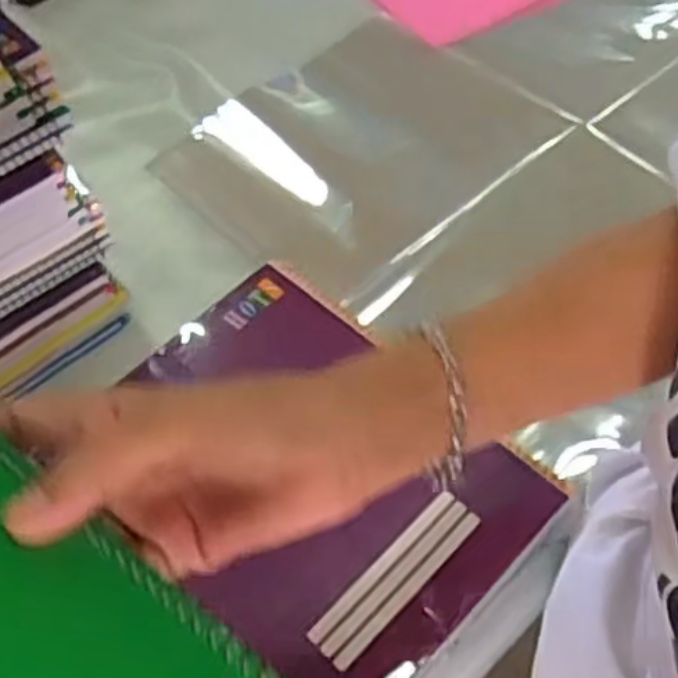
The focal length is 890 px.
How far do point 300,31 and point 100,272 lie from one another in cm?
34.6

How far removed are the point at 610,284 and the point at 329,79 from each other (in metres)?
0.432

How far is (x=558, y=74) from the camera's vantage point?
2.512ft

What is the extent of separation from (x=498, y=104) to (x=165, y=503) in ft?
1.747

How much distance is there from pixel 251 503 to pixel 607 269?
17.8cm

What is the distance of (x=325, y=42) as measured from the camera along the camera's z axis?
815mm

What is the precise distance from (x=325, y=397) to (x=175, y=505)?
0.221ft

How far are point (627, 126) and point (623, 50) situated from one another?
92 mm

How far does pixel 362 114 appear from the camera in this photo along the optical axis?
0.741 m

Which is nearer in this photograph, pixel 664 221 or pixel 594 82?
pixel 664 221

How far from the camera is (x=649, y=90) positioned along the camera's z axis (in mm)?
750

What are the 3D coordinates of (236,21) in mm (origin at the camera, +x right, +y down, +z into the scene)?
(-99, -305, 825)

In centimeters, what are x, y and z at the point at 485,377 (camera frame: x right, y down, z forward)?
(5.7, 1.4, 35.1)

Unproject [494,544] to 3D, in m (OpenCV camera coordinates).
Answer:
(0.085, 0.111, 0.500)

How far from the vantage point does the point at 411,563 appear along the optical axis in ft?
1.616

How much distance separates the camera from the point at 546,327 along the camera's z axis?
363 mm

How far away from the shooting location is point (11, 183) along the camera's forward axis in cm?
51.7

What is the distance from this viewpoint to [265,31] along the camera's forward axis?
2.697 ft

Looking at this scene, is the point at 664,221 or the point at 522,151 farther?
the point at 522,151

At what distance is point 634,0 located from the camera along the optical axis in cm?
82.0
